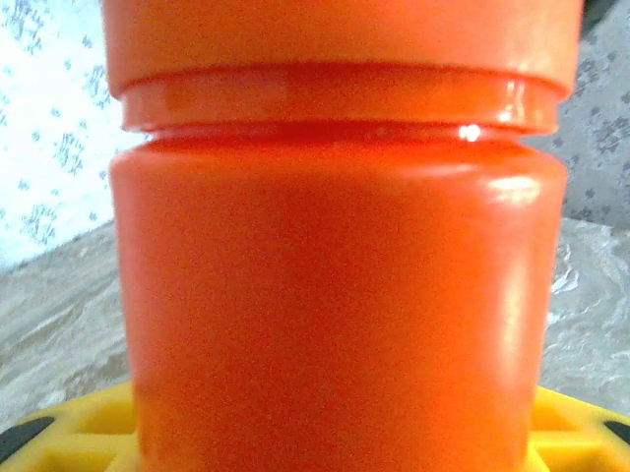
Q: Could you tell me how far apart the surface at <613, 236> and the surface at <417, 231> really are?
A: 55.3 centimeters.
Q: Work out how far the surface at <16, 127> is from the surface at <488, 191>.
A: 49.5 centimeters.
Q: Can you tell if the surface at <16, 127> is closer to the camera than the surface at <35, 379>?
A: No.
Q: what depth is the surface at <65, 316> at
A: 35.4 centimeters.
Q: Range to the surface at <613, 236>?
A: 47.0 centimeters.
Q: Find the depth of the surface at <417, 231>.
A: 4.3 centimeters.
